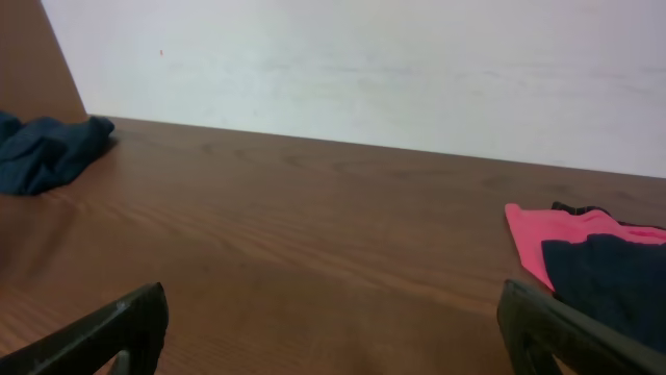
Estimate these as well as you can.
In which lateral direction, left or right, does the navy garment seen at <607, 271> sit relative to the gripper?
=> right
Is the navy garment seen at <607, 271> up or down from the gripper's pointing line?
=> down
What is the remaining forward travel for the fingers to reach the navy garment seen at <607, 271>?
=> 18.4 cm
